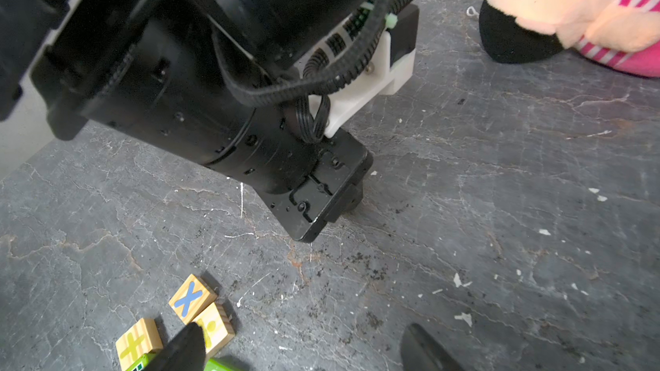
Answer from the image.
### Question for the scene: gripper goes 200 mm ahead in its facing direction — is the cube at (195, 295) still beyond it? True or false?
False.

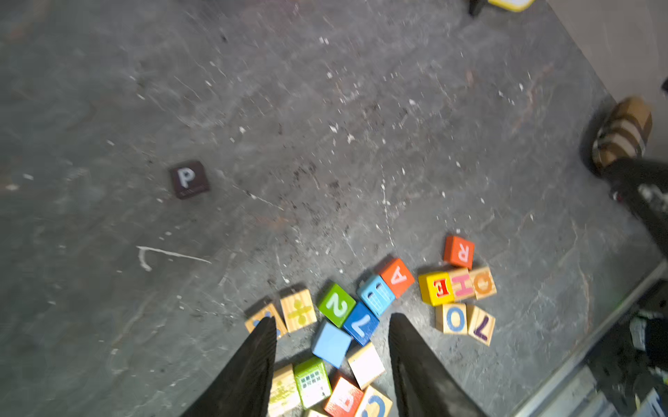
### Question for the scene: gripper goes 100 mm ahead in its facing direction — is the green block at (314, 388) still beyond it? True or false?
False.

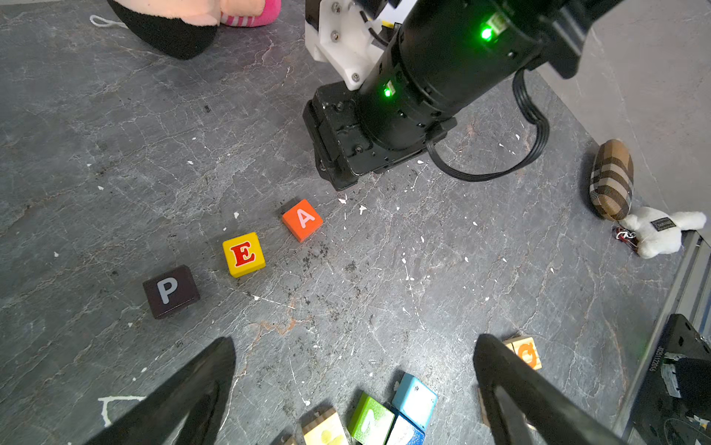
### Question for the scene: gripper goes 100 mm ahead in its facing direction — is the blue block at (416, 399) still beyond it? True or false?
False.

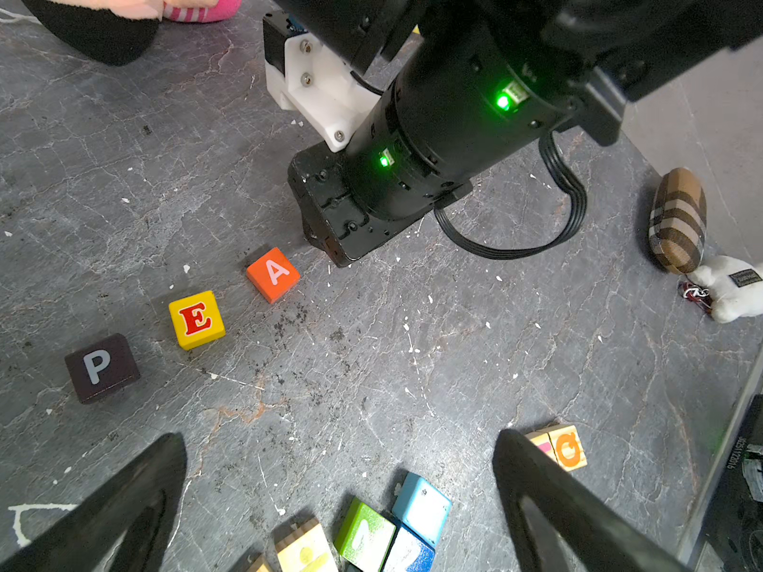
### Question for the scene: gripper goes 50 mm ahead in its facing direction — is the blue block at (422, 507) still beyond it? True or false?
True.

